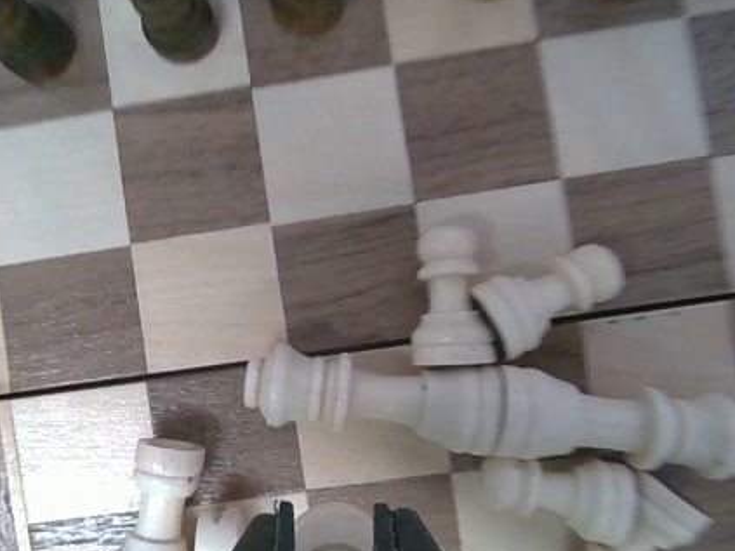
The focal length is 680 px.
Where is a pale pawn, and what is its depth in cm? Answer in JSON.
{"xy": [588, 275], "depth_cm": 12.9}
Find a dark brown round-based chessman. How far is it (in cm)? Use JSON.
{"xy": [32, 39], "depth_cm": 13.5}
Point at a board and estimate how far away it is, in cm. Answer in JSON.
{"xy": [171, 218], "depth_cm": 14.6}
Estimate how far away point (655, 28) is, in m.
0.140
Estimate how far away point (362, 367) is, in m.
0.142
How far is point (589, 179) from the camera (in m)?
0.140
